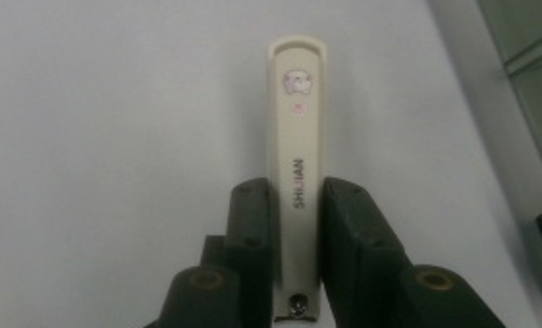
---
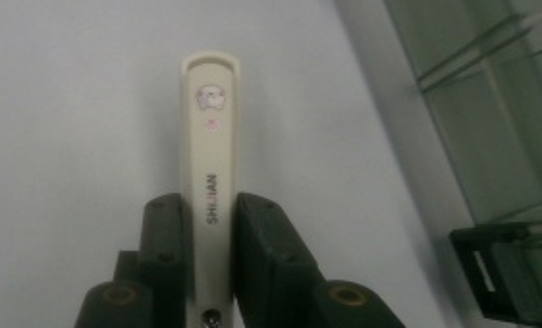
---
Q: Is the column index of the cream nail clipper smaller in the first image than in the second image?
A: no
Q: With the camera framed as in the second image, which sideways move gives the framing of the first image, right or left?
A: left
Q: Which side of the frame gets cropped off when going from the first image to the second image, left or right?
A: left
